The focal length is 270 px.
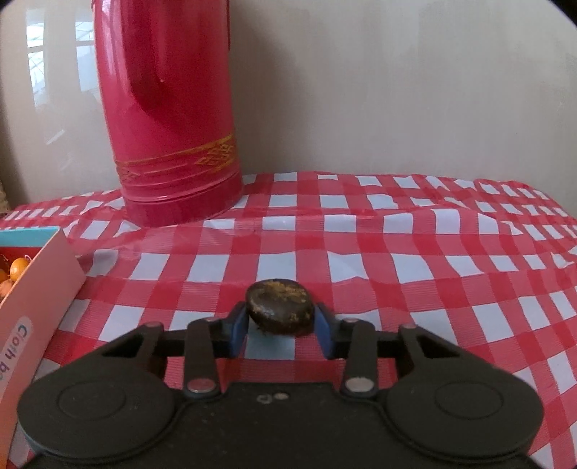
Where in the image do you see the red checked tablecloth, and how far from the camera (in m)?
(396,260), 0.209 m

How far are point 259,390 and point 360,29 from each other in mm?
394

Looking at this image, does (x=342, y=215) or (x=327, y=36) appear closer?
(x=342, y=215)

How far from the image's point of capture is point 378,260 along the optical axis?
210 millimetres

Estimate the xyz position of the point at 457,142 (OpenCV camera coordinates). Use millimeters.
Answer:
(279, -163, 337)

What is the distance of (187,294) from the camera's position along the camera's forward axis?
0.190 m

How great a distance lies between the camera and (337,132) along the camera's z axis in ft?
1.146

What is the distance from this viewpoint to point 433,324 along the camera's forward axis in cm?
15.6

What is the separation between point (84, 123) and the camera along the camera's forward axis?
1.090ft

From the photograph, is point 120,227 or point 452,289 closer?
point 452,289

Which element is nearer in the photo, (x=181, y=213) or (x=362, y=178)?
(x=181, y=213)

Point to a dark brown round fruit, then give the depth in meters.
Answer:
(279,310), 0.149 meters

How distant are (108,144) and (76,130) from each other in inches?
3.18

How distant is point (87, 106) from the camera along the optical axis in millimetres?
315

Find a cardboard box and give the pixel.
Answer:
[36,288]

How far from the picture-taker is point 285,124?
0.346m

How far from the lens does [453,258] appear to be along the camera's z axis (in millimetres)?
207

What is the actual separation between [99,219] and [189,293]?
0.654 ft

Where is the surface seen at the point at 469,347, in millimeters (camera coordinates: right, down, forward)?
(125, 68, 137)

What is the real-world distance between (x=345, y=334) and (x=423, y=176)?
346 millimetres

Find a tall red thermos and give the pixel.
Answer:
(166, 108)
